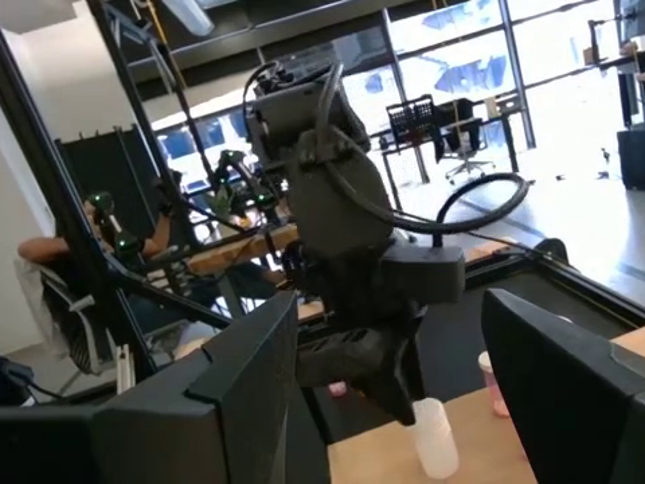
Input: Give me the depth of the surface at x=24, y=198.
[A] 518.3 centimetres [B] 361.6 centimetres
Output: B
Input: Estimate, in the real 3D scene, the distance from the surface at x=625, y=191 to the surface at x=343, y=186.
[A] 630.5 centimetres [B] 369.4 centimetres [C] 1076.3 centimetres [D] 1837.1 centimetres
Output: B
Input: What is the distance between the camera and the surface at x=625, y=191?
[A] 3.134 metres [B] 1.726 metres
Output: A
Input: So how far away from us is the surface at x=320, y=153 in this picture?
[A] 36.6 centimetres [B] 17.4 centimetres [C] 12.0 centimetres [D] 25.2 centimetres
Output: D
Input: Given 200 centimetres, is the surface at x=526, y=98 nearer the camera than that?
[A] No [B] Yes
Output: A
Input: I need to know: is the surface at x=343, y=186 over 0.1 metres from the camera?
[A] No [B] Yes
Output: B
